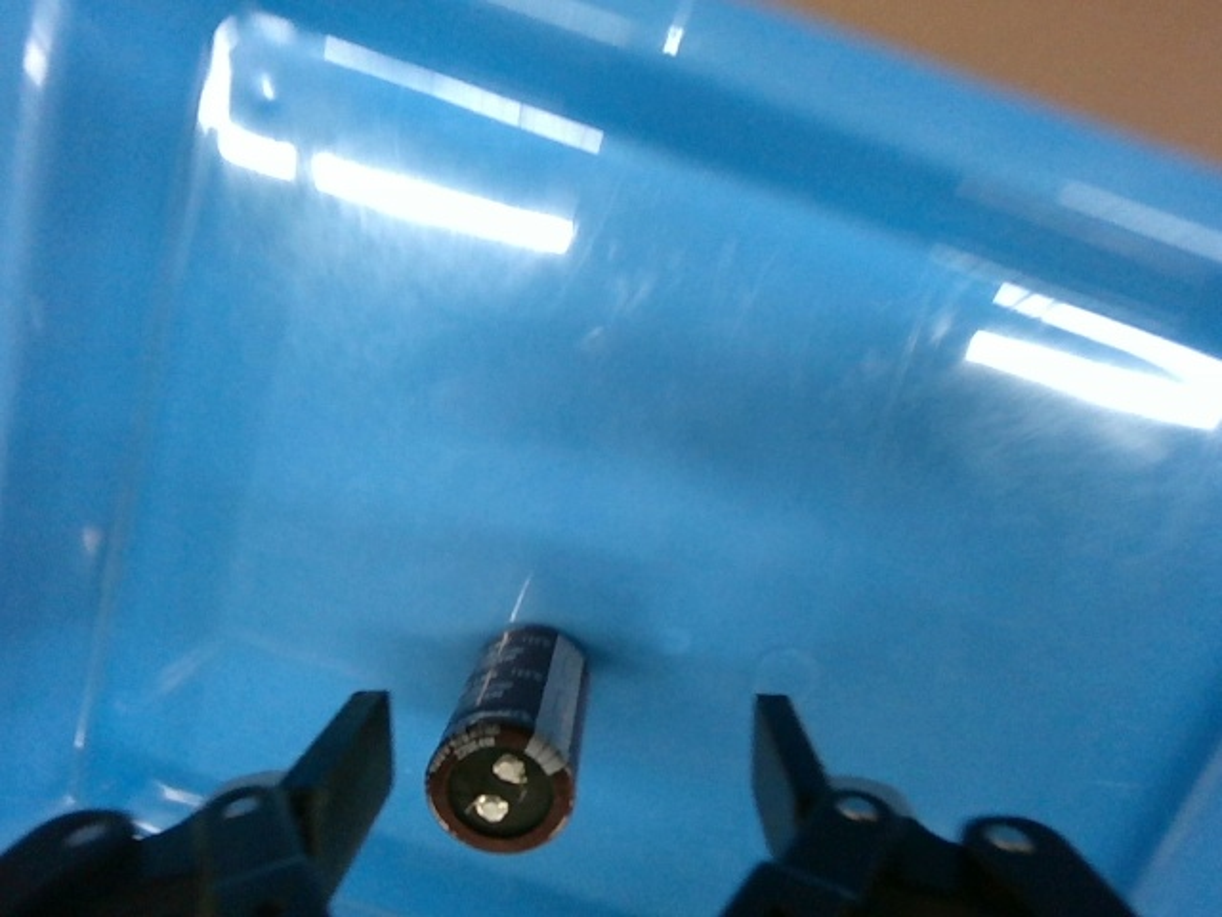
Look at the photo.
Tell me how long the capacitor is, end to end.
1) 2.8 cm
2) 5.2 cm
2
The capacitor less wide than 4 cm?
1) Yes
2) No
1
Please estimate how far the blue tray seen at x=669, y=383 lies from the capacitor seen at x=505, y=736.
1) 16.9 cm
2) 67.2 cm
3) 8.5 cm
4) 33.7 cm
3
